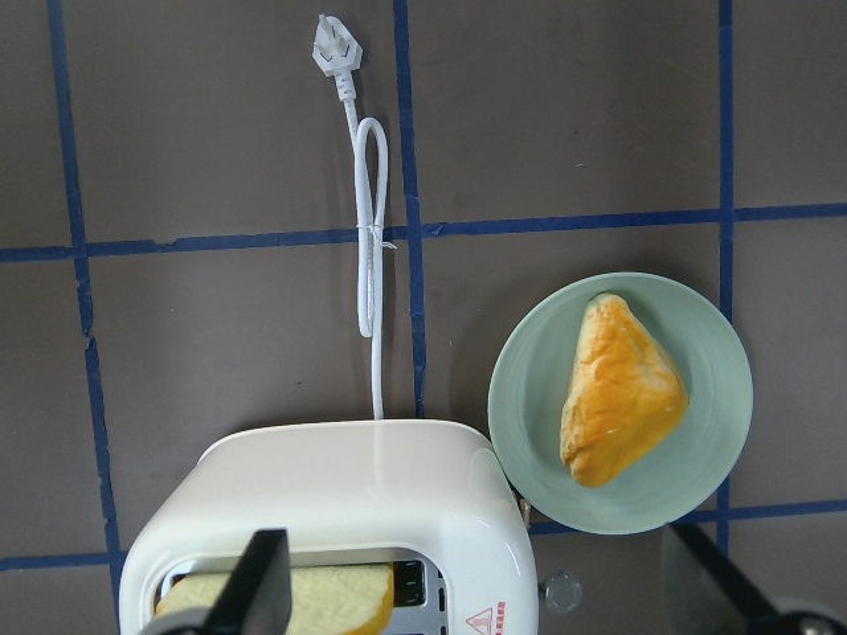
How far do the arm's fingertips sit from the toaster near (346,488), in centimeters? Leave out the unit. 20.2
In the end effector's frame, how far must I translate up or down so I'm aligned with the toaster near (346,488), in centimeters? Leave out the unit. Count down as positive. 5.6
